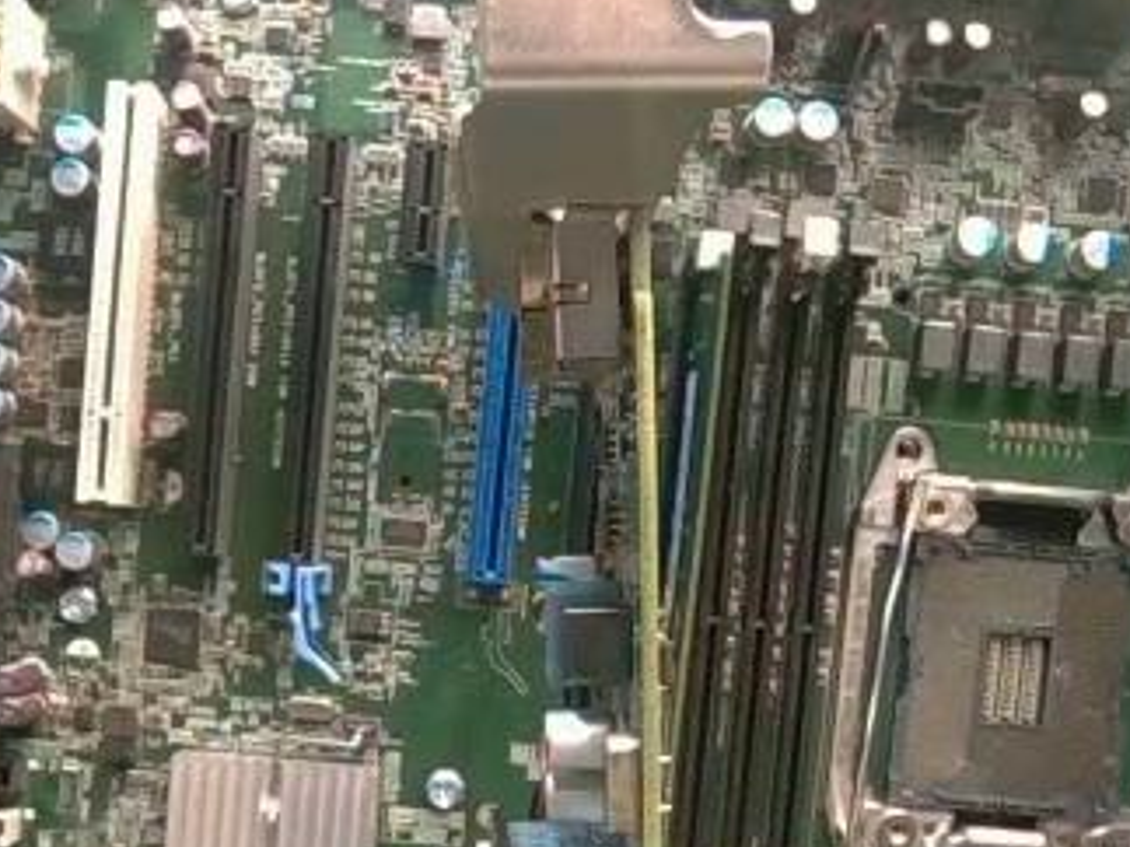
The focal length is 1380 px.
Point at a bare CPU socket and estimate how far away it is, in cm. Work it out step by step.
Position in the image: (1026, 687)
Edge pixels: (1002, 814), (1031, 546)
Size in pixels = sqrt((1031 - 1002)**2 + (814 - 546)**2) = 270 px
True size ~ 5.9 cm
Distance = focal length * true size / size in pixels = 1380 * 5.9 / 270 = 30.2 cm
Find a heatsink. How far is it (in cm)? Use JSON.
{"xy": [267, 841], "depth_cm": 29.7}
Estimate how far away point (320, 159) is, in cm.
28.8
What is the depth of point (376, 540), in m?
0.297
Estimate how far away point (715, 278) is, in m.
0.276
